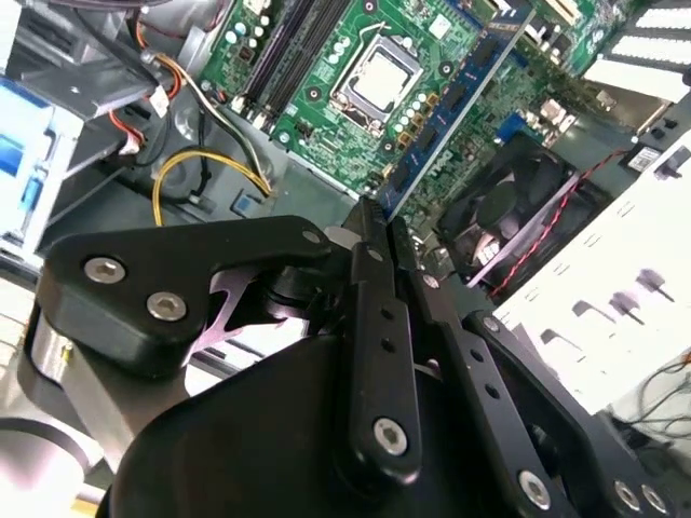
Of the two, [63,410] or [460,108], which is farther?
[460,108]

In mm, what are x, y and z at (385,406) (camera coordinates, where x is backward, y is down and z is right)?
(-71, 25, 7)

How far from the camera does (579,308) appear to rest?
45.8cm

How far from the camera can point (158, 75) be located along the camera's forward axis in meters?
0.314

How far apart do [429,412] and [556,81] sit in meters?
0.295

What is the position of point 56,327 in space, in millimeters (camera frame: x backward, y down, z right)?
(-73, 12, -50)

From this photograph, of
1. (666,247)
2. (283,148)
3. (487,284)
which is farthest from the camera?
(666,247)

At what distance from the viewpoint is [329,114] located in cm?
34.9

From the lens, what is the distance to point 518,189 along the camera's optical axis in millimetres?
276

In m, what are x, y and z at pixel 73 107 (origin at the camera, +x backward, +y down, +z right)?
(-0.208, -0.073, -0.133)

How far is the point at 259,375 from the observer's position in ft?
0.248

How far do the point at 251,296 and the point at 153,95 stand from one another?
218mm

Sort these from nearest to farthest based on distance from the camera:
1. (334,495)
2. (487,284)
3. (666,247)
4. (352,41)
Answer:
(334,495) → (487,284) → (352,41) → (666,247)

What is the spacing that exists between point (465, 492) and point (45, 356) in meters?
0.078

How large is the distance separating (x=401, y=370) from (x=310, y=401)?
1.8 centimetres

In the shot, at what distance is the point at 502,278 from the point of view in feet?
0.840

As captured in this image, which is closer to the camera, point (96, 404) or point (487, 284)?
point (96, 404)

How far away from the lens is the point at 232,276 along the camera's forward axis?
0.312ft

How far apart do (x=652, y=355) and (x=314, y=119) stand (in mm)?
481

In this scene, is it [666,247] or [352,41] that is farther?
[666,247]

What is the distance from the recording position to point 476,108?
0.347m

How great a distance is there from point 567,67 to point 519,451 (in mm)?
269

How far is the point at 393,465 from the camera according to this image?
0.061 m
